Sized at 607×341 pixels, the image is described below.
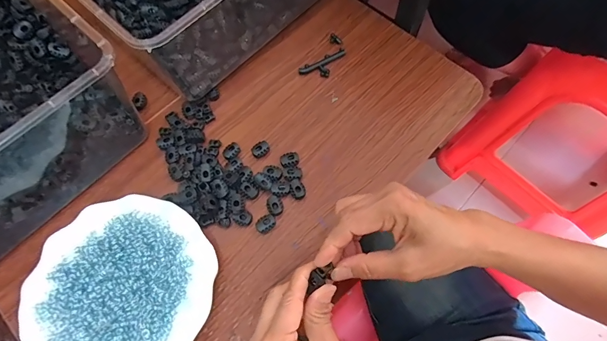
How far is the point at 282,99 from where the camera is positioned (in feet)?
1.550

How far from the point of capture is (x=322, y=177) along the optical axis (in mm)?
428

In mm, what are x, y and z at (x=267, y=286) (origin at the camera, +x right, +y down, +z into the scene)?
(-39, 125, 390)

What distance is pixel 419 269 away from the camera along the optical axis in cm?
27.8

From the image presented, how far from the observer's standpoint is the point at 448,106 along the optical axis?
0.461 metres

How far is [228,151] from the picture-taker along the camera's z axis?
43.4cm

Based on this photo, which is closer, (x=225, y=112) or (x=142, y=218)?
(x=142, y=218)

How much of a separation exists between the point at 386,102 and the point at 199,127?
24.0 centimetres

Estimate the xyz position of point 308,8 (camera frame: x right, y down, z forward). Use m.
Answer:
(0.007, -0.228, 0.512)

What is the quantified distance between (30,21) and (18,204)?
0.217 m

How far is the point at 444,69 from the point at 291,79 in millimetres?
202

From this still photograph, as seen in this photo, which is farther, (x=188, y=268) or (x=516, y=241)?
(x=188, y=268)

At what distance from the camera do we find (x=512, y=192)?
2.717 feet

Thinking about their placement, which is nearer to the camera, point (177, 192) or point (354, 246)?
point (354, 246)

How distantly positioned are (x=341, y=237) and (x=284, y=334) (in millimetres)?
85

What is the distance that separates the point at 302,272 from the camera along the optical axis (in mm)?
307

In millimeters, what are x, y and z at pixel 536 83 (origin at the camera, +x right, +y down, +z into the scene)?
(416, -156, 650)

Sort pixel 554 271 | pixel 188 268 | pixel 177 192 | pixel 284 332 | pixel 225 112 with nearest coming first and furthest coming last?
pixel 284 332 → pixel 554 271 → pixel 188 268 → pixel 177 192 → pixel 225 112

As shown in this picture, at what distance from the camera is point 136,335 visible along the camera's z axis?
34.6cm

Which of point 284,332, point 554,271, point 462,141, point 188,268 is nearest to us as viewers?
point 284,332

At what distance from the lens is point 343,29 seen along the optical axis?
1.652 ft

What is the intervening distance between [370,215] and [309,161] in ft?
0.545

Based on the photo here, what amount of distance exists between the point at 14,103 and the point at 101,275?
9.36 inches
